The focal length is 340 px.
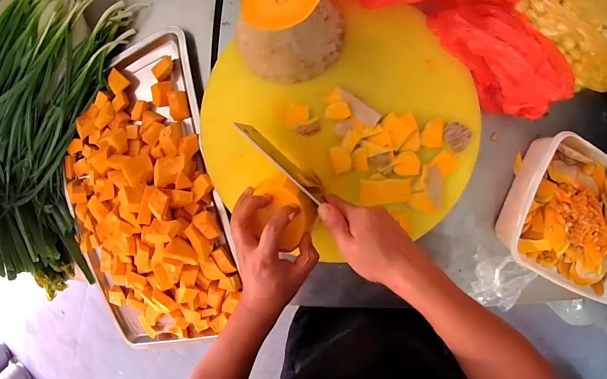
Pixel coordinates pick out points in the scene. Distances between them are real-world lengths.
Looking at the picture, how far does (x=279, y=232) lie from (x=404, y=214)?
21.2cm

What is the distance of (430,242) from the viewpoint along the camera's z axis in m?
0.525

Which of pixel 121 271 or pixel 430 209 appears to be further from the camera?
pixel 121 271

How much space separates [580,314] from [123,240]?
126.1 centimetres

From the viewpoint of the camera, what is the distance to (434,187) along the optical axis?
1.503 ft

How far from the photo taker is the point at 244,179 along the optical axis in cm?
49.3

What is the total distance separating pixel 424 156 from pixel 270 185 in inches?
8.63

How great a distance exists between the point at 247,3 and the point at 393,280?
36.3 cm

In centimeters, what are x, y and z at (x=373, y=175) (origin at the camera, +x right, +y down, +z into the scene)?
(9.8, -2.0, 46.9)

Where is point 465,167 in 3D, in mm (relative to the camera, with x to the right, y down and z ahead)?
(233, -36, 446)

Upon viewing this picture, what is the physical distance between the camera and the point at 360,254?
347mm

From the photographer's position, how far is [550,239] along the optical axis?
0.379m

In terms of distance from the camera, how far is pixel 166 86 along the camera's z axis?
0.532 metres

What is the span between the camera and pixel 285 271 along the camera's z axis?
390 millimetres

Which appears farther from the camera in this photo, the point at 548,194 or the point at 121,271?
the point at 121,271

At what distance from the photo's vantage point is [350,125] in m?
0.456

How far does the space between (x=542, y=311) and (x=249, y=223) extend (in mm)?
1491

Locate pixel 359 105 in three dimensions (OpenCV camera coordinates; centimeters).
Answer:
(7.4, -11.7, 45.0)

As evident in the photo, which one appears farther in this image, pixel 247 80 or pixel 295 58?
pixel 247 80

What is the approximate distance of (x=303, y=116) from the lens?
47.1 centimetres

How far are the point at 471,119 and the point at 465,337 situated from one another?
0.308 meters
